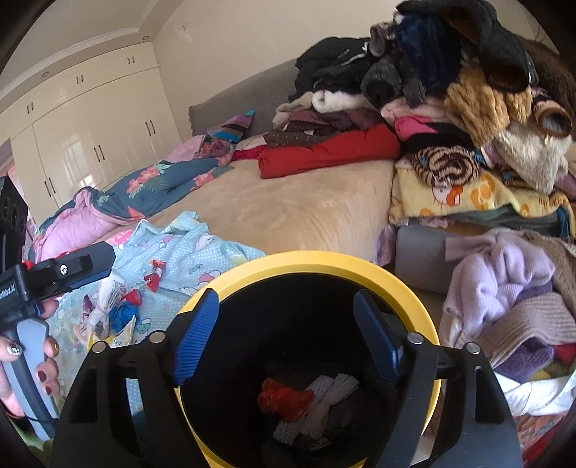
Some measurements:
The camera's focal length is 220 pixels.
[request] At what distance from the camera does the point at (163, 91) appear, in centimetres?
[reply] 229.6 cm
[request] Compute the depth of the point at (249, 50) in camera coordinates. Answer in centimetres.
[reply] 140.1 cm
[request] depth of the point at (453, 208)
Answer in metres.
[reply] 0.498 m
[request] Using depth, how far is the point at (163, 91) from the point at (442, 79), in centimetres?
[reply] 335.2 cm
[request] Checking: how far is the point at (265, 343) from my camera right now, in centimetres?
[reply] 31.7 cm
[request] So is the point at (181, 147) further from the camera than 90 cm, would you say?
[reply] yes
